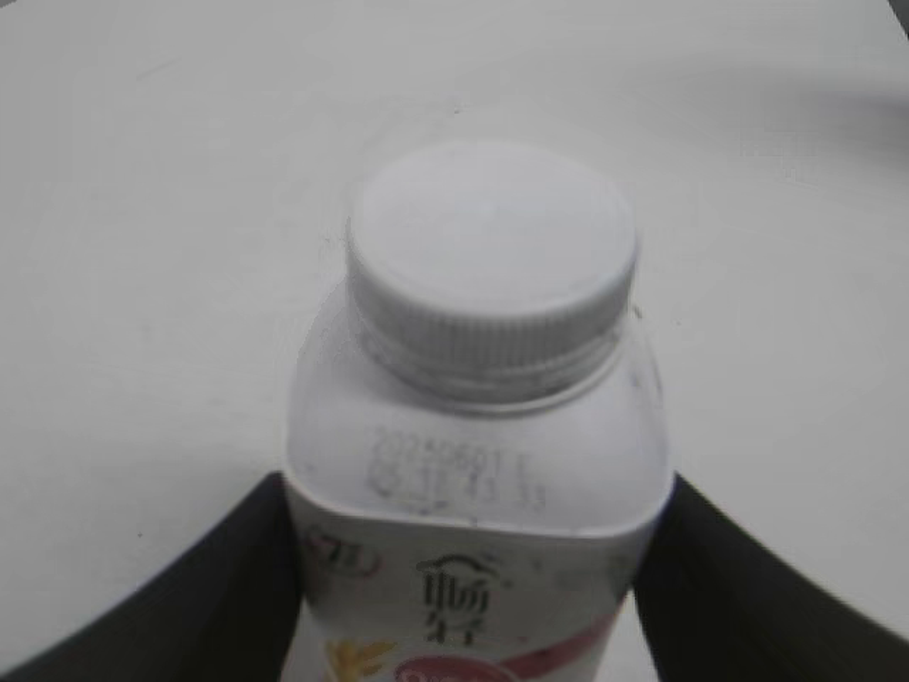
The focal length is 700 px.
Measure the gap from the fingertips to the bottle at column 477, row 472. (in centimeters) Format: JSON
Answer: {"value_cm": 3.9}
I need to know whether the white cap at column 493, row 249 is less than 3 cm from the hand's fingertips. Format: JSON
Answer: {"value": false}
